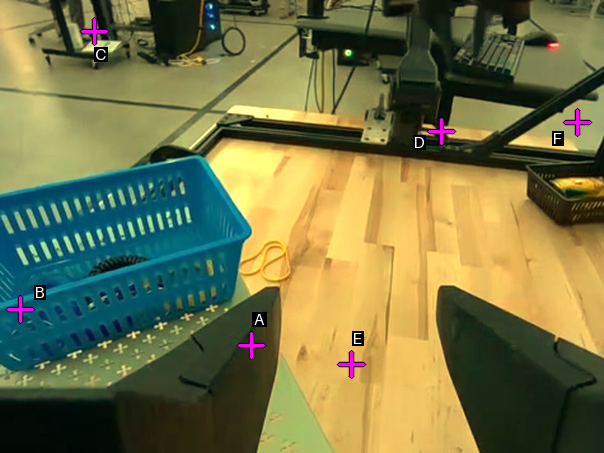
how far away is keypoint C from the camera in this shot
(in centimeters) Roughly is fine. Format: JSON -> {"answer_cm": 468}
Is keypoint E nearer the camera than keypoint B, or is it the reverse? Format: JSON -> {"answer": "keypoint B"}
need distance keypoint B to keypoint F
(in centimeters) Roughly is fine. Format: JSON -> {"answer_cm": 327}
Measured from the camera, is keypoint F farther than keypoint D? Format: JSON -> {"answer": true}
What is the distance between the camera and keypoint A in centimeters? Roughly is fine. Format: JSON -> {"answer_cm": 8}
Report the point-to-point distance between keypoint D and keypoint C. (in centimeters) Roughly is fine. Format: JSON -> {"answer_cm": 504}
